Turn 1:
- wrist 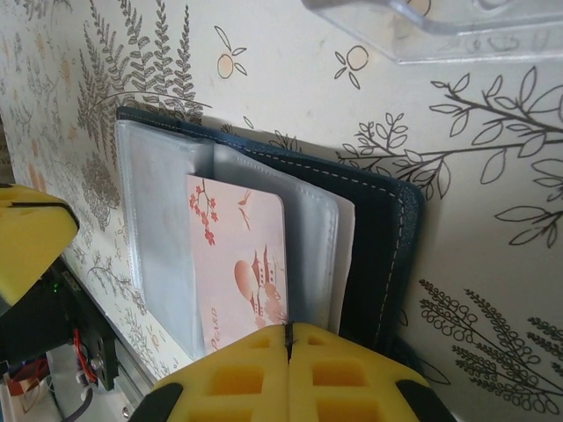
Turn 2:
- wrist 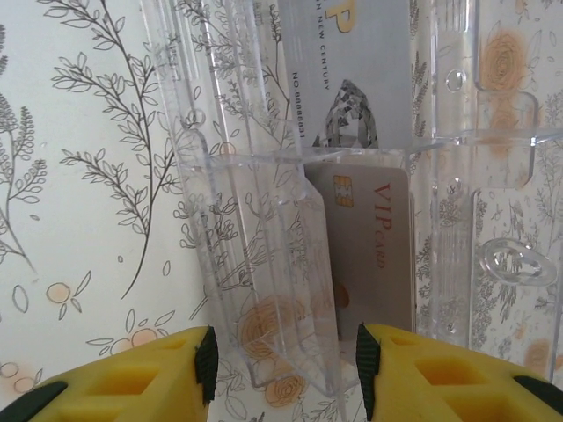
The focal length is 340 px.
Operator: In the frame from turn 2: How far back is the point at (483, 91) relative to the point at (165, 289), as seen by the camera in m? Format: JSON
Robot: {"result_m": 0.066}
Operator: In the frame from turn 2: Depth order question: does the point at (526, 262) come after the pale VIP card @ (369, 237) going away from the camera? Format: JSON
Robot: {"result": true}
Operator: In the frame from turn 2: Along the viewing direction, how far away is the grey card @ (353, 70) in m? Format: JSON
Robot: {"result_m": 0.106}
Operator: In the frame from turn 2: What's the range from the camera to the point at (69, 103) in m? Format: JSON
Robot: {"result_m": 0.124}
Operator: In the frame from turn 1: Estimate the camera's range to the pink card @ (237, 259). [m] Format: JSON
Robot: {"result_m": 0.104}
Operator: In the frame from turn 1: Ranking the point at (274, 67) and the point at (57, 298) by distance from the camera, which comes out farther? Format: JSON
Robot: {"result": "point at (57, 298)"}
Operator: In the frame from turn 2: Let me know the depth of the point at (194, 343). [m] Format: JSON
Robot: {"result_m": 0.078}
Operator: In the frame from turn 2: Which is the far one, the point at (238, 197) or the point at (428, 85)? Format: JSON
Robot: {"result": "point at (428, 85)"}
